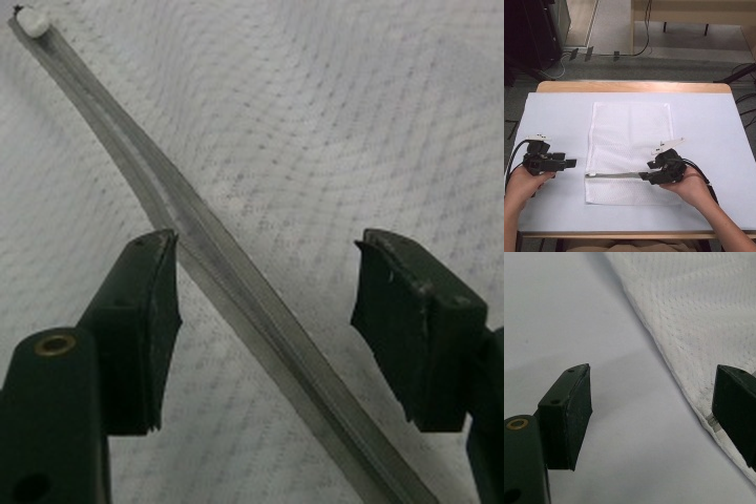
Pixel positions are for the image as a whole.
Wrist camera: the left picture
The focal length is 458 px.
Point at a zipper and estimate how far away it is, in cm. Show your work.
Position in the image: (219, 261)
Endpoints: (197, 282), (240, 248)
Size in the image = sqrt((240 - 197)^2 + (282 - 248)^2) = 55 px
Real size: about 1.7 cm
Depth = focal length * real size / size in the image = 458 * 1.7 / 55 = 14.2 cm
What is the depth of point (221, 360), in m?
0.13
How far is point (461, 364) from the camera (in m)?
0.07
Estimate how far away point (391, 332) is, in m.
0.09
